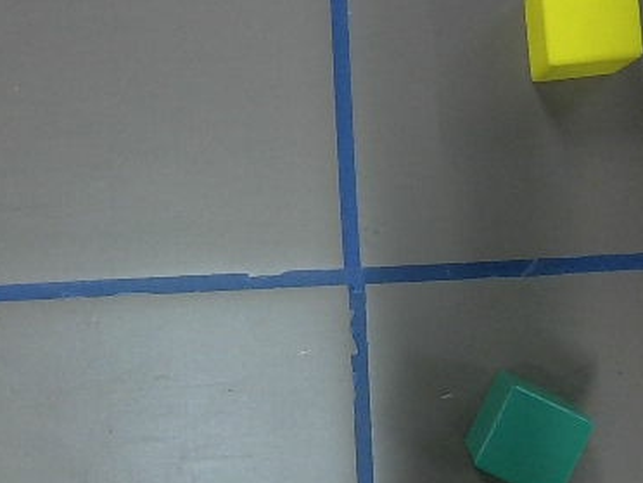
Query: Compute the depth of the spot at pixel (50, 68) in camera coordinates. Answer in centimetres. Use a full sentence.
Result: Measured from the camera, the spot at pixel (50, 68) is 48.3 centimetres away.
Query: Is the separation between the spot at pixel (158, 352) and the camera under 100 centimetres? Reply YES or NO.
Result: YES
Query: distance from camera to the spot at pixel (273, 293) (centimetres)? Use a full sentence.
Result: The spot at pixel (273, 293) lies at roughly 47.7 centimetres from the camera.
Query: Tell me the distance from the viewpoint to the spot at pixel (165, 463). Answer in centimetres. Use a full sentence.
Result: In camera coordinates, the spot at pixel (165, 463) has a depth of 48.2 centimetres.
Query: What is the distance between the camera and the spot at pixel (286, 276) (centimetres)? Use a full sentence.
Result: The camera sees the spot at pixel (286, 276) at a depth of 47.7 centimetres.
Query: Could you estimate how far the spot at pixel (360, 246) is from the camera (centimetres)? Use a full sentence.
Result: Relative to the camera, the spot at pixel (360, 246) sits at a depth of 47.4 centimetres.
